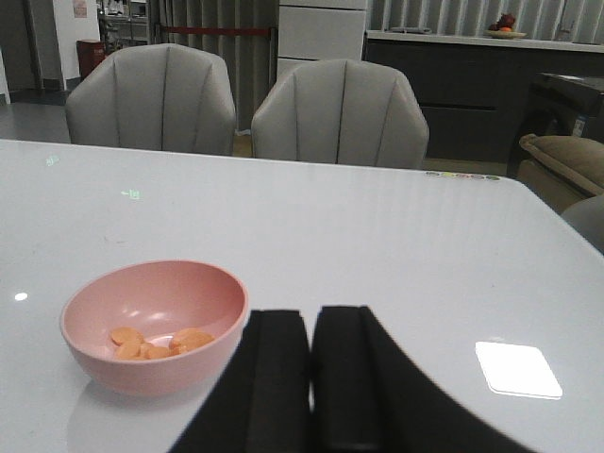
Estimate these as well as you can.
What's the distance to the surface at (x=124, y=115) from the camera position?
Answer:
approx. 137.6 cm
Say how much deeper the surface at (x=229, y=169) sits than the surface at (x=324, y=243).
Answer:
approx. 25.4 cm
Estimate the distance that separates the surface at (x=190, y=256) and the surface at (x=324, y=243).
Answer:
approx. 16.8 cm
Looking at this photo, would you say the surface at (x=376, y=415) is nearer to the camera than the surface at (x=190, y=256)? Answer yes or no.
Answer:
yes
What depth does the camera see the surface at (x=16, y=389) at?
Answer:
approx. 34.1 cm
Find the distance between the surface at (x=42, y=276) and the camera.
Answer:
approx. 48.5 cm
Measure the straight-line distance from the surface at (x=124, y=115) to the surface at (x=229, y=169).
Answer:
approx. 68.9 cm
